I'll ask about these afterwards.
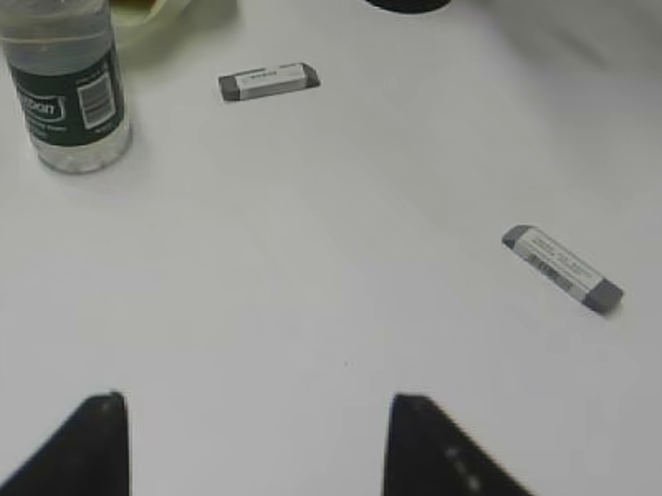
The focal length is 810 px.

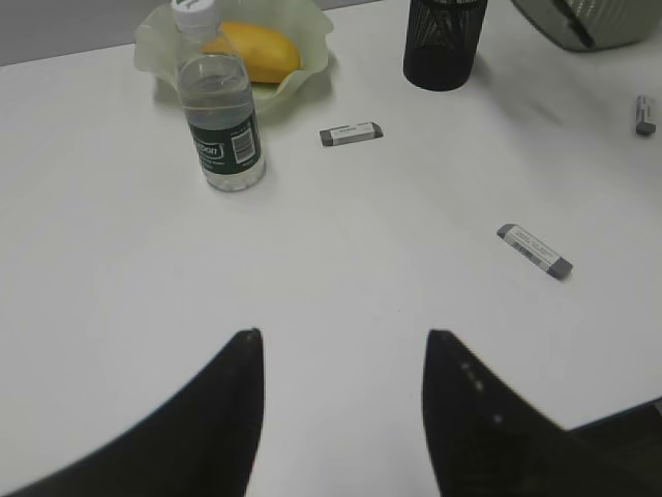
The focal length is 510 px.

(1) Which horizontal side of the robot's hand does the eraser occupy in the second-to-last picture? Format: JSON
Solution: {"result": "right"}
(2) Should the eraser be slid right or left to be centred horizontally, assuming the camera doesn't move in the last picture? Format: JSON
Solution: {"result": "left"}
